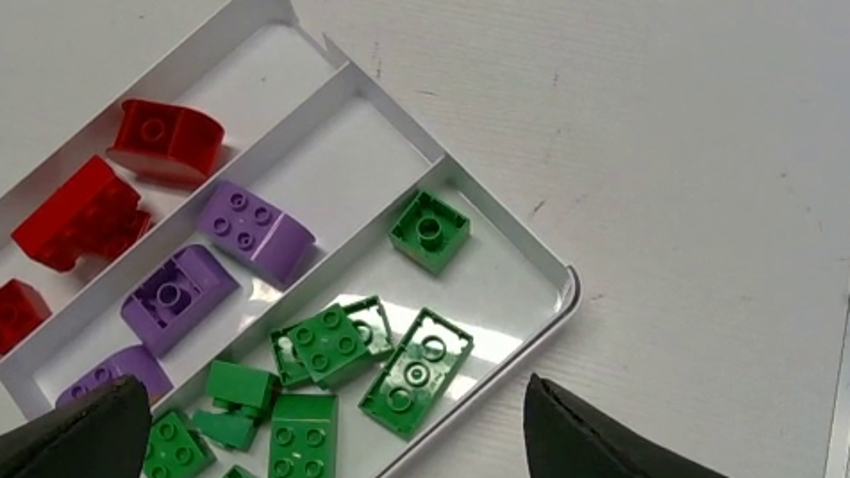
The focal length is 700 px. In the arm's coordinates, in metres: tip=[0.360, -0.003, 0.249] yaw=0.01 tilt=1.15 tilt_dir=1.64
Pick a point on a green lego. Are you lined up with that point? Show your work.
Green lego: at (429, 357)
Spot straight below the gripper: (408, 455)
Gap right in the image ≈ 0.010 m
Gap up in the image ≈ 0.052 m
Image right, in the arm's axes = (cos(yaw), sin(yaw)) = (cos(0.01), sin(0.01)) = (1.000, 0.010)
Image up, in the arm's axes = (-sin(yaw), cos(yaw)) = (-0.010, 1.000)
Move = gap right × image right + gap up × image up = 0.010 × (1.000, 0.010) + 0.052 × (-0.010, 1.000) = (0.009, 0.052) m
Goal = tip + move = (0.360, -0.003) + (0.009, 0.052) = (0.369, 0.049) m
Length of the move = √(0.009² + 0.052²) = 0.053 m
Lined up (within 0.02 m)? 0.053 ≥ 0.02, so no
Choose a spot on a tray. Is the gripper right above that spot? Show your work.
Tray: at (318, 140)
Spot straight below the gripper: (408, 455)
Gap right in the image ≈ -0.055 m
Gap up in the image ≈ 0.187 m
Image right, in the arm's axes = (cos(yaw), sin(yaw)) = (cos(0.01), sin(0.01)) = (1.000, 0.010)
Image up, in the arm's axes = (-sin(yaw), cos(yaw)) = (-0.010, 1.000)
Move = gap right × image right + gap up × image up = -0.055 × (1.000, 0.010) + 0.187 × (-0.010, 1.000) = (-0.057, 0.186) m
Goal = tip + move = (0.360, -0.003) + (-0.057, 0.186) = (0.303, 0.183) m
Length of the move = √((-0.057)² + 0.186²) = 0.195 m
Lined up (within 0.02 m)? 0.195 ≥ 0.02, so no
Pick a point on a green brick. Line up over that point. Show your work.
Green brick: at (429, 232)
Spot straight below the gripper: (408, 455)
Gap right in the image ≈ 0.010 m
Gap up in the image ≈ 0.122 m
Image right, in the arm's axes = (cos(yaw), sin(yaw)) = (cos(0.01), sin(0.01)) = (1.000, 0.010)
Image up, in the arm's axes = (-sin(yaw), cos(yaw)) = (-0.010, 1.000)
Move = gap right × image right + gap up × image up = 0.010 × (1.000, 0.010) + 0.122 × (-0.010, 1.000) = (0.009, 0.122) m
Goal = tip + move = (0.360, -0.003) + (0.009, 0.122) = (0.369, 0.119) m
Length of the move = √(0.009² + 0.122²) = 0.122 m
Lined up to begin with (within 0.02 m)? 0.122 ≥ 0.02, so no
